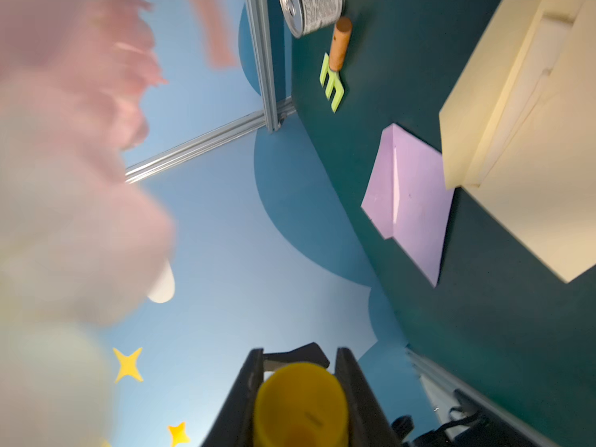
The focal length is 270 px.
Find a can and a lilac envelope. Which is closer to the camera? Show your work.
Can: pixel (311, 8), depth ≈ 33.4 cm
Lilac envelope: pixel (407, 200), depth ≈ 38.1 cm
Depths: 33.4 < 38.1
Closer to the camera: can
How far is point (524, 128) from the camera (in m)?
0.19
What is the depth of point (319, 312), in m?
0.71
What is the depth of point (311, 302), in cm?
71.1
